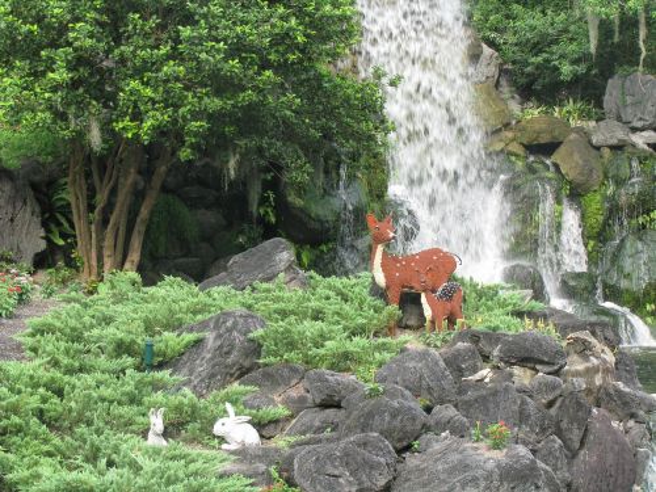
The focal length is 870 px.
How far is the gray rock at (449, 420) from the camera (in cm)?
803.1
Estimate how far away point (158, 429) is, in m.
7.785
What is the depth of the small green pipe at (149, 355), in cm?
939.1
